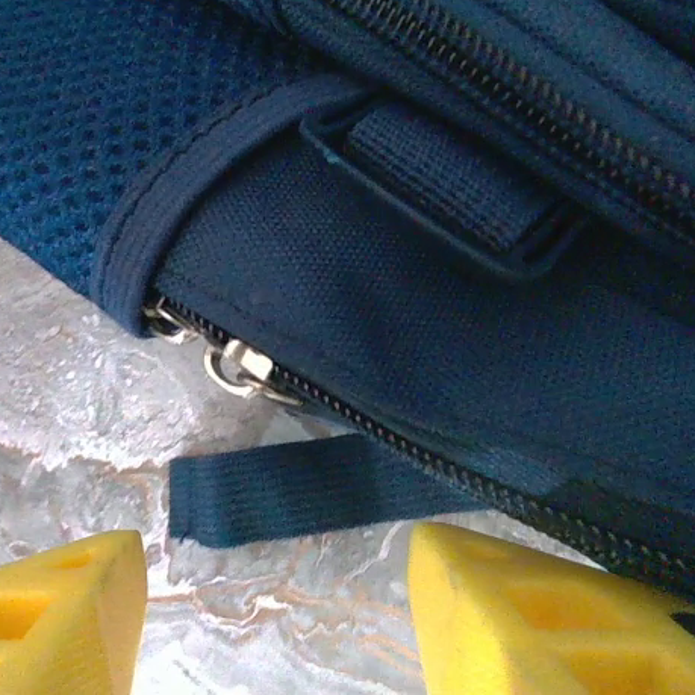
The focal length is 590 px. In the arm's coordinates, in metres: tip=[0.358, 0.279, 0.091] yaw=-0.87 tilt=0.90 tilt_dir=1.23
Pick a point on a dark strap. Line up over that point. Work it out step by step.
Dark strap: pixel (314, 486)
Going straight down, the gripper lands at: (423, 536)
Error right in the image ≈ -0.025 m
Error up in the image ≈ 0.012 m
Image right, in the arm's axes = (cos(yaw), sin(yaw)) = (cos(-0.87), sin(-0.87)) = (0.645, -0.764)
Image up, in the arm's axes = (-sin(yaw), cos(yaw)) = (0.764, 0.645)
Move = error right · image right + error up · image up = -0.025 · (0.645, -0.764) + 0.012 · (0.764, 0.645) = (-0.007, 0.027) m
New position = tip + move = (0.358, 0.279) + (-0.007, 0.027) = (0.351, 0.306) m
Length of the move = √((-0.007)² + 0.027²) = 0.028 m
Lined up before moving (within 0.02 m)? 0.028 ≥ 0.02, so no
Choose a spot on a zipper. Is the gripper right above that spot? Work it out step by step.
Zipper: pixel (441, 44)
Going straight down, the gripper lands at: (423, 536)
Error right in the image ≈ 0.041 m
Error up in the image ≈ 0.056 m
Image right, in the arm's axes = (cos(yaw), sin(yaw)) = (cos(-0.87), sin(-0.87)) = (0.645, -0.764)
Image up, in the arm's axes = (-sin(yaw), cos(yaw)) = (0.764, 0.645)
Move = error right · image right + error up · image up = 0.041 · (0.645, -0.764) + 0.056 · (0.764, 0.645) = (0.069, 0.005) m
New position = tip + move = (0.358, 0.279) + (0.069, 0.005) = (0.427, 0.284) m
Length of the move = √(0.069² + 0.005²) = 0.069 m
Lined up (within 0.02 m)? 0.069 ≥ 0.02, so no
